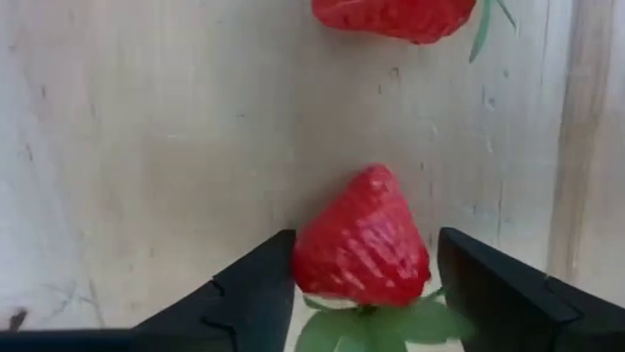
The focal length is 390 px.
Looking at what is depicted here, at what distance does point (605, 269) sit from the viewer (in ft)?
0.356

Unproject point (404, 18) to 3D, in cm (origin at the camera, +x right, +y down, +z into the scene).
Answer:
(1.7, -2.8, 7.0)

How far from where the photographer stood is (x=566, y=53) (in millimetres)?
92

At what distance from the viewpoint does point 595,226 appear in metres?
0.105

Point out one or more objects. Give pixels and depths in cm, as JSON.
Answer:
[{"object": "small red strawberry", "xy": [364, 245], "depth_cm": 8.2}]

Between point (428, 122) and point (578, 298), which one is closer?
point (578, 298)

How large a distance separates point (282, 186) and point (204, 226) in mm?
23

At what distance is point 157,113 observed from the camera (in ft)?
0.313

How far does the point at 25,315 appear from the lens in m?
0.109

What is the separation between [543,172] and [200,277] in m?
0.096

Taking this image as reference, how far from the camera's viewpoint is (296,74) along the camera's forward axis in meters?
0.093

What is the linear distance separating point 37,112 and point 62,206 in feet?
0.076

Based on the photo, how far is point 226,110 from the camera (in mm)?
95

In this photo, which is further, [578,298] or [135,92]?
[135,92]

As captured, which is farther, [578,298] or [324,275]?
[324,275]

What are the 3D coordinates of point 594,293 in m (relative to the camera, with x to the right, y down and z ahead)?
(0.084, 0.035, 0.110)

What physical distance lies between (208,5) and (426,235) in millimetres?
78

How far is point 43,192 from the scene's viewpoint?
0.328 feet
